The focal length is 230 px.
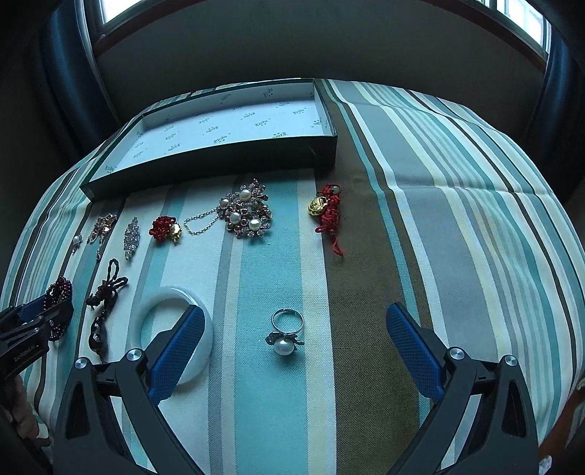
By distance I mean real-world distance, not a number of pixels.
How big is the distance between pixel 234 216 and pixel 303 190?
6.4cm

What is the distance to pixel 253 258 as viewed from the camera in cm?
15.8

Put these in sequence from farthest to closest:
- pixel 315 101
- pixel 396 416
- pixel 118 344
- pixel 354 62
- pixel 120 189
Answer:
pixel 354 62 > pixel 315 101 > pixel 120 189 > pixel 118 344 > pixel 396 416

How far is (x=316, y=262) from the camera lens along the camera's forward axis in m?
0.153

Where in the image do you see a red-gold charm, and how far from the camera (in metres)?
(164, 228), 0.169 metres

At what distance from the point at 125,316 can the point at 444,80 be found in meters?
1.044

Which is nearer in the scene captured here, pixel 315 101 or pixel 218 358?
pixel 218 358

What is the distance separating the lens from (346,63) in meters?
0.555

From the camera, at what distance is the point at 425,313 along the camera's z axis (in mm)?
125

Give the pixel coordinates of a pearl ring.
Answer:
(285, 334)

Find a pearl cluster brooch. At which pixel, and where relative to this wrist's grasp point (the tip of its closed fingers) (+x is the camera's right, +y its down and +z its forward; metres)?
(245, 215), offset (-0.039, -0.060, 0.040)

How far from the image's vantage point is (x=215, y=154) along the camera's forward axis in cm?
18.8

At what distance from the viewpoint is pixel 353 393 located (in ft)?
0.341

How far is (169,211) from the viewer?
192mm

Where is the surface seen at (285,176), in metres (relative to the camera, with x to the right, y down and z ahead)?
(-0.009, -0.065, 0.203)

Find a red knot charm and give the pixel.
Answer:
[327, 212]

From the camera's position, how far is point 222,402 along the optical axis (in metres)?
0.104

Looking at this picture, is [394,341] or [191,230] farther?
[191,230]

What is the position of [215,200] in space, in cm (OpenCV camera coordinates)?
(-7.2, -4.2, 19.3)

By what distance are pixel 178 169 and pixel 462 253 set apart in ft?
0.897

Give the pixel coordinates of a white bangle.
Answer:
(206, 335)
